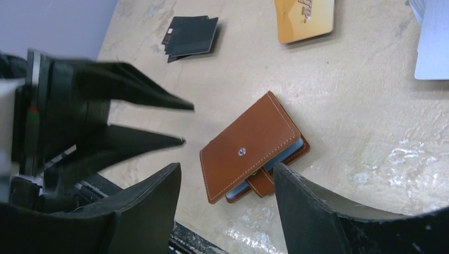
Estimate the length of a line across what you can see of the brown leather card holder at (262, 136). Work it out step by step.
Physical size ≈ 10.4 cm
Opposite edges: (207, 196), (292, 122)
Size in the image = √((292 - 207)² + (196 - 122)²) = 113 px
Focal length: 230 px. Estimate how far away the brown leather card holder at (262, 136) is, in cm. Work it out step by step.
Depth = focal length · physical size / size in the image = 230 · 10.4 / 113 = 21.2 cm
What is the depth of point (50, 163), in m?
0.146
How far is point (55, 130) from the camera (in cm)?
14.0
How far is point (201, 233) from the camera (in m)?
0.259
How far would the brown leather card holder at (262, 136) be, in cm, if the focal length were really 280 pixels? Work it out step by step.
Depth = focal length · physical size / size in the image = 280 · 10.4 / 113 = 25.8 cm
